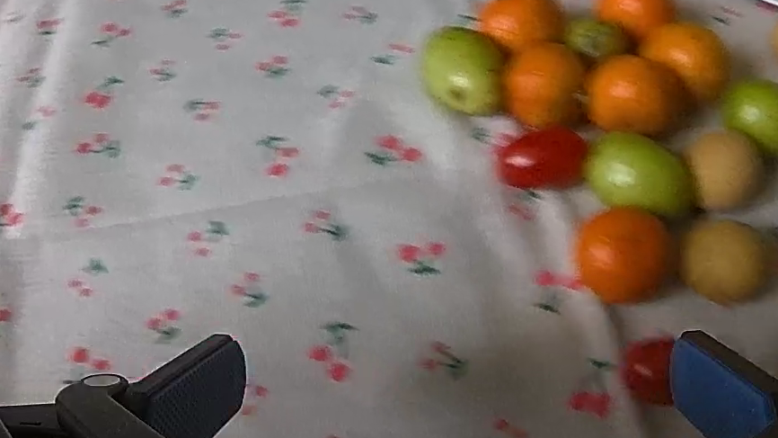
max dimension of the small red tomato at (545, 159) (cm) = 3.0
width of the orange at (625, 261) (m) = 0.030
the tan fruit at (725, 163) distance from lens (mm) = 211
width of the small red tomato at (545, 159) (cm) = 1.9
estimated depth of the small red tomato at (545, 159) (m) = 0.220
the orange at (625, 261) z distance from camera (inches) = 7.5
